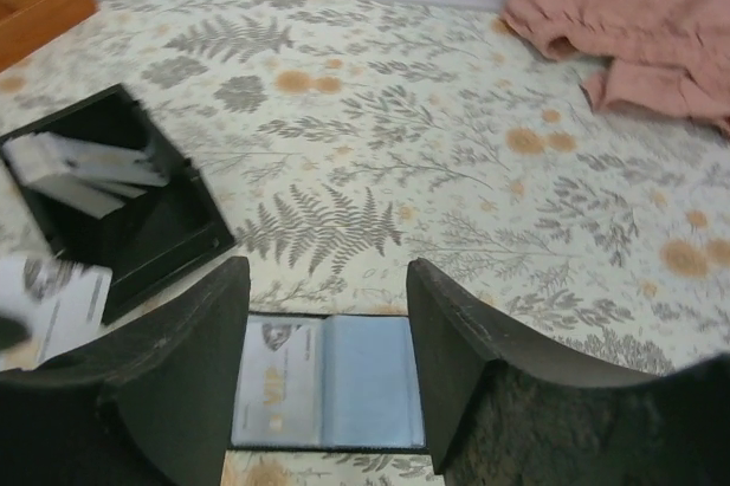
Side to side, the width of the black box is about 11.7 centimeters.
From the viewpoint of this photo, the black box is 44.7 centimeters away.
